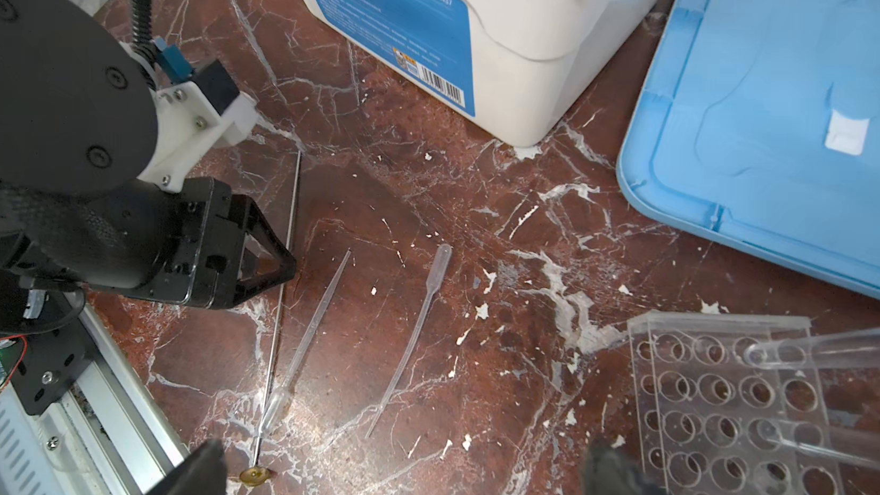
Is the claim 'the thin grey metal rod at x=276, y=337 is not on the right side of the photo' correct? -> yes
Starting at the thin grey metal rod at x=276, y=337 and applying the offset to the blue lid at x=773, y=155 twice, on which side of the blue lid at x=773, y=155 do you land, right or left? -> right
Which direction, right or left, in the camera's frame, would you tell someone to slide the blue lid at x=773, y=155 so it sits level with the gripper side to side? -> left
